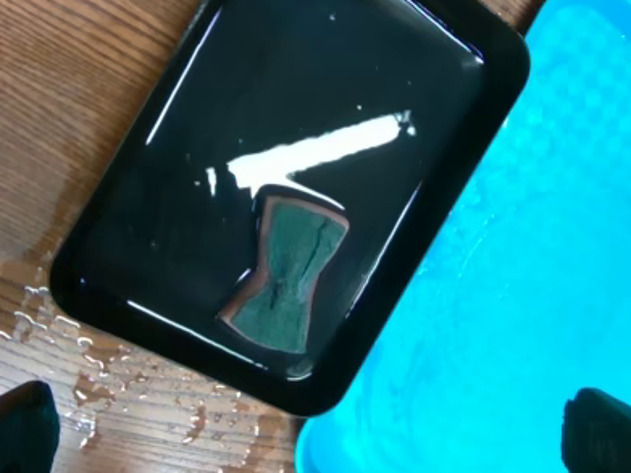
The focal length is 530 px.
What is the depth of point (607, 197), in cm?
39.5
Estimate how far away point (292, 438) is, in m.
0.36
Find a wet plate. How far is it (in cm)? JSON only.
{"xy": [617, 231], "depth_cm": 40.2}
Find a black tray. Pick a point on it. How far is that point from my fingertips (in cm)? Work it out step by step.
Where the fingertips would meet: at (306, 411), depth: about 9.5 cm
Black tray: at (330, 102), depth: about 32.7 cm
Ahead = object depth - fingertip depth = 32.7 - 9.5 = 23.2 cm
Right of the fingertips: about 1.2 cm
Down from the fingertips: about -11.1 cm
Straight-line distance = sqrt(ahead^2 + right^2 + down^2) = sqrt(23.2^2 + 1.2^2 + (-11.1)^2) = 25.7 cm
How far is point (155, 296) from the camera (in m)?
0.32
